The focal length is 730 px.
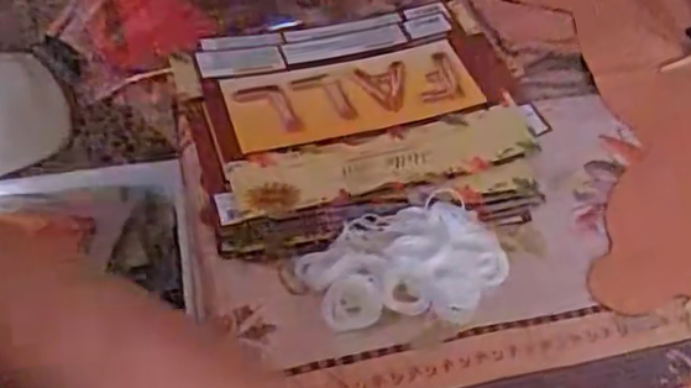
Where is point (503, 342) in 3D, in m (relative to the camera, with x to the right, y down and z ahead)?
(0.090, 0.084, 0.407)

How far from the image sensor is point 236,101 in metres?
0.493

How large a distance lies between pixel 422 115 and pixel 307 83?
84mm

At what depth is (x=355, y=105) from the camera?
49.7 centimetres

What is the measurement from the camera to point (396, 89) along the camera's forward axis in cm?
50.8

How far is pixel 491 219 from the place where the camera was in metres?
0.450

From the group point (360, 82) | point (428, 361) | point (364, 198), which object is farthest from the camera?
point (360, 82)

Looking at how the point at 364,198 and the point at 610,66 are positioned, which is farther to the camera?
the point at 610,66

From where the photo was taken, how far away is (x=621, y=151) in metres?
0.516

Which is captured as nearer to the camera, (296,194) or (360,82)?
(296,194)

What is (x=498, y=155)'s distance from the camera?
466 millimetres

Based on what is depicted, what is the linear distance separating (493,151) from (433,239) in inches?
3.33

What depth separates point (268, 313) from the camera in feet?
1.385

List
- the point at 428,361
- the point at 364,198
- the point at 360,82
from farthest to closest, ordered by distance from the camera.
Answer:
the point at 360,82
the point at 364,198
the point at 428,361

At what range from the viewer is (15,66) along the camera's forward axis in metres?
1.484

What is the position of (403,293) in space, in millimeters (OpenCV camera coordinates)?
(34, 56, 416)

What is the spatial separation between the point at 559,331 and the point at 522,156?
0.383 ft

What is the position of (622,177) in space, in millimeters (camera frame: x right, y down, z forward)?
(197, -12, 500)

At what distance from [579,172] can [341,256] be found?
186mm

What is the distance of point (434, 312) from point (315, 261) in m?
0.076

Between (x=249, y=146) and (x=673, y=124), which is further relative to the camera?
(x=673, y=124)

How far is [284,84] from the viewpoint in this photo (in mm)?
505

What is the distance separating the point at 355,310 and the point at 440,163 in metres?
0.112
